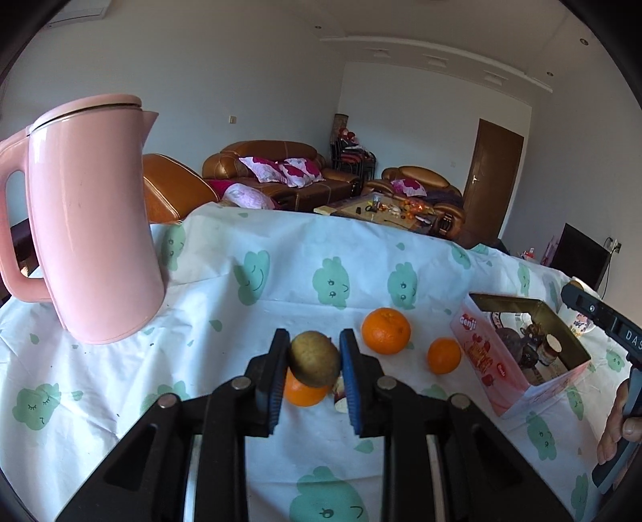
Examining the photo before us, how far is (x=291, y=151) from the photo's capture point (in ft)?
9.724

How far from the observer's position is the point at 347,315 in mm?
264

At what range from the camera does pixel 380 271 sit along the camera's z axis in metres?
0.301

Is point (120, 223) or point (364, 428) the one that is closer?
point (364, 428)

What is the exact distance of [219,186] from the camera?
1.246 m

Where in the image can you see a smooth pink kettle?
[92,225]

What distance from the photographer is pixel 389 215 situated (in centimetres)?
185.6

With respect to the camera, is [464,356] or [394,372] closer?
[394,372]

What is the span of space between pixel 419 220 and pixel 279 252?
194.2 cm

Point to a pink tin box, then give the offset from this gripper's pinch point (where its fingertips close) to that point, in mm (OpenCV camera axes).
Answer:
(481, 353), offset (175, 47, 72)

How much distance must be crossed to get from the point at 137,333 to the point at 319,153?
416.1cm

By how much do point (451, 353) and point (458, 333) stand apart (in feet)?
0.237

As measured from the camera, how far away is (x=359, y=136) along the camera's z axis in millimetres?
4029

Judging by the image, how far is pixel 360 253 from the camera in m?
0.307

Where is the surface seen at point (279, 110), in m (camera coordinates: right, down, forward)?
(-0.471, -2.249, 2.803)

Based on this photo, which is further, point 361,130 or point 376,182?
point 361,130

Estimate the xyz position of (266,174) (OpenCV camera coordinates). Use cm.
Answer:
(-45.5, -95.4, 218.3)

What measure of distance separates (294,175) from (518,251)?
11.286ft

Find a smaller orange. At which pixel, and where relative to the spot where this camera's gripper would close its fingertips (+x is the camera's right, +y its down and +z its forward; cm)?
(443, 355), offset (11.8, 3.9, 6.2)

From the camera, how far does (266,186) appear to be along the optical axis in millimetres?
2022

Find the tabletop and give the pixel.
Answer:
[281,453]
